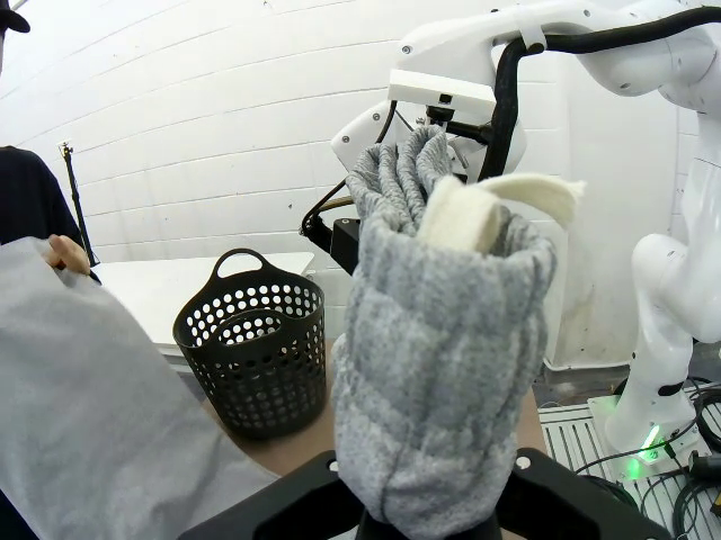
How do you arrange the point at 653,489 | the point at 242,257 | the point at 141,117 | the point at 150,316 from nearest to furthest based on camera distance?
1. the point at 653,489
2. the point at 150,316
3. the point at 242,257
4. the point at 141,117

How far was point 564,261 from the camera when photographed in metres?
1.613

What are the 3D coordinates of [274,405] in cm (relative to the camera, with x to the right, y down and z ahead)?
(-12.7, 19.3, 57.3)

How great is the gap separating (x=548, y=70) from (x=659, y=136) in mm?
567

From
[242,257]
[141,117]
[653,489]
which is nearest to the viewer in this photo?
[653,489]

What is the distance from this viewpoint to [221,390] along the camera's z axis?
54.2cm

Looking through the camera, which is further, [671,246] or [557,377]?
[557,377]

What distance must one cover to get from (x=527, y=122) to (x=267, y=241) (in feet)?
3.986

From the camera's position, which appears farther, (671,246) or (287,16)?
(287,16)

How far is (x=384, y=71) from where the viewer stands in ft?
4.775

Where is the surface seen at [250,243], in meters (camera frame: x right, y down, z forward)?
(-0.496, -0.144, 1.795)

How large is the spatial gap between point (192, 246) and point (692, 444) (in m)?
2.027

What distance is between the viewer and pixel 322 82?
4.913 feet

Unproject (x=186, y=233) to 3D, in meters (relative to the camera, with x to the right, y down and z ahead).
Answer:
(-0.845, -0.204, 1.849)

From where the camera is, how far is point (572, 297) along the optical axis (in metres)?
1.659

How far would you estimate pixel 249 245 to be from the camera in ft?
5.905

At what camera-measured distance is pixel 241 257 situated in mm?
1389

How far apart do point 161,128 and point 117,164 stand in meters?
0.350

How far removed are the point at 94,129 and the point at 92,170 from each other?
22.3 cm

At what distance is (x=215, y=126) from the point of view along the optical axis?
1.621 m

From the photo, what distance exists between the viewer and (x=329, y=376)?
0.741m

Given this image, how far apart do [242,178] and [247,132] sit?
0.204m
